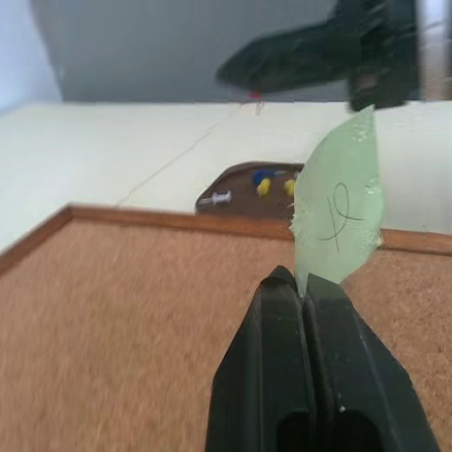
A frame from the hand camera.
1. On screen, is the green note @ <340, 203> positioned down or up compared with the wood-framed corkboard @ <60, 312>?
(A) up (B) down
A
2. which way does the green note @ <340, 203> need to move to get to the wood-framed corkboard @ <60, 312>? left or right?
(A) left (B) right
A
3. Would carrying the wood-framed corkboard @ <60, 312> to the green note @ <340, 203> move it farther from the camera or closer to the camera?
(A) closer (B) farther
A
